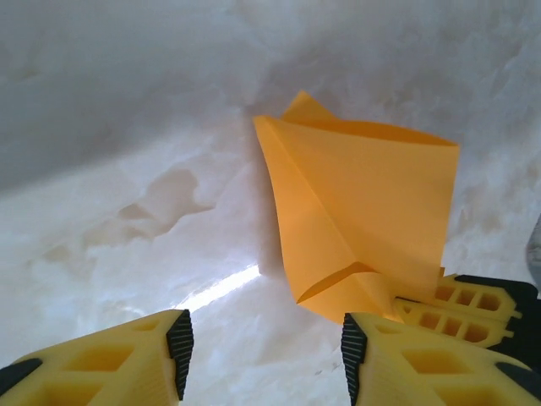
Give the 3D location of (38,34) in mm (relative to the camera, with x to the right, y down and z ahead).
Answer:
(-90, -68, 131)

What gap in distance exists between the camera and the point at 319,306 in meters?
0.192

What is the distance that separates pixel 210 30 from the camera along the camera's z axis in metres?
0.160

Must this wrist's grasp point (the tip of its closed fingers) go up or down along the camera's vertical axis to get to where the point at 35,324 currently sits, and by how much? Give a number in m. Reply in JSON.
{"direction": "down", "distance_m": 0.019}

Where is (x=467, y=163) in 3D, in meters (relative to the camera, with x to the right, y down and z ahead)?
(0.161, -0.034, 0.263)

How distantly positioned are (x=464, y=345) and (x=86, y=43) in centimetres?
16.8

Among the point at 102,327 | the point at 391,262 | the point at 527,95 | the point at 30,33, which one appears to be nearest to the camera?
the point at 30,33

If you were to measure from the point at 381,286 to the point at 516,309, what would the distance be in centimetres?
6.6

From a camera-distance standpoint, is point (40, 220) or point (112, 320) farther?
point (112, 320)

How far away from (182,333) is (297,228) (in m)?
0.109

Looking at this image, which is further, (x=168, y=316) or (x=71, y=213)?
(x=71, y=213)

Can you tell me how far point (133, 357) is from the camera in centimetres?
6.4

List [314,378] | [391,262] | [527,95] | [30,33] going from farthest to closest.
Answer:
[527,95]
[314,378]
[391,262]
[30,33]

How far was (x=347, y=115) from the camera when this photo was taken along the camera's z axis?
20.4 cm

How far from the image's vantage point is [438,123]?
24.0 cm

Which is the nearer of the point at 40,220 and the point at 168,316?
the point at 168,316

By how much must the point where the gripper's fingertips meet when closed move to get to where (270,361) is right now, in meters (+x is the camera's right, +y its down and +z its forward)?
(0.003, 0.065, 0.117)

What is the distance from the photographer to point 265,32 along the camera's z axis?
0.172 m

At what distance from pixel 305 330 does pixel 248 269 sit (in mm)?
64

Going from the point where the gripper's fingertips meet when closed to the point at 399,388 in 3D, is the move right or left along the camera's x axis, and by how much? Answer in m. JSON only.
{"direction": "right", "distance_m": 0.023}

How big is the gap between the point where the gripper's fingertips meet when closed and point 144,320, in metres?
0.033

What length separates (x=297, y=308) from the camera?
0.697ft

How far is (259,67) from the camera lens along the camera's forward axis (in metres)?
0.174

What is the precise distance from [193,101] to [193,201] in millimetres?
49

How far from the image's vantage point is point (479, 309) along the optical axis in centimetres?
16.5

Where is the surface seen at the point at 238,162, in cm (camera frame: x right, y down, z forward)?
(-1.4, -2.3, 17.8)
